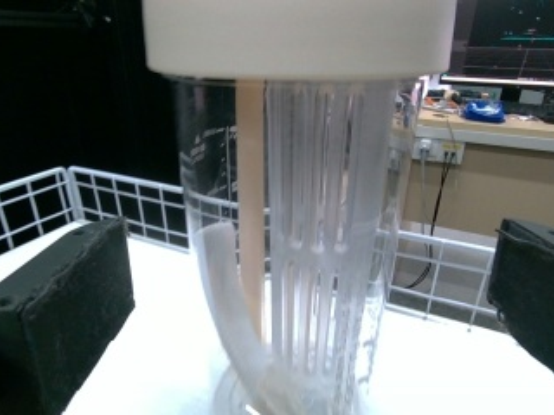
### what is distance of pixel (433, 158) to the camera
138.3 cm.

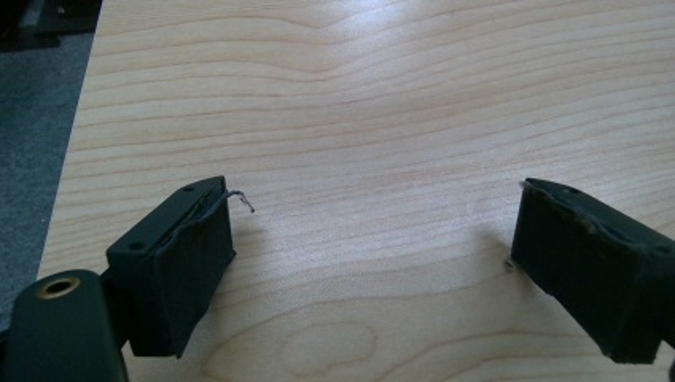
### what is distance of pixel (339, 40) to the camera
16.4 cm.

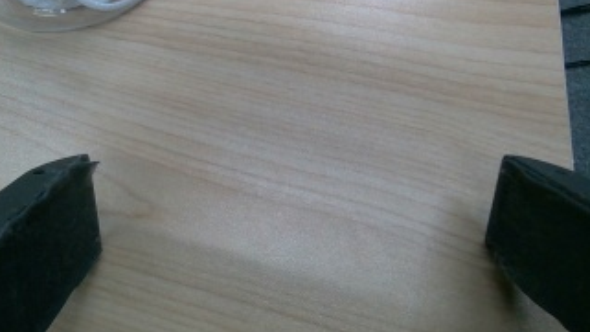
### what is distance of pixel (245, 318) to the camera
10.5 cm.

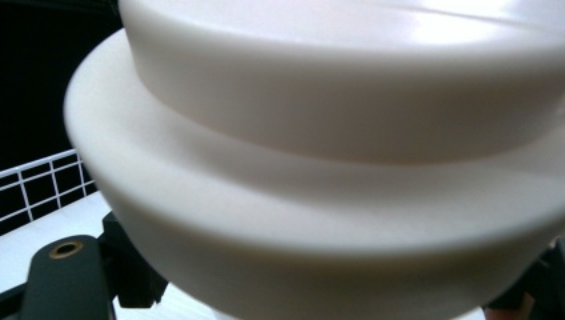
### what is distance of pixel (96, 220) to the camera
26.3 cm.

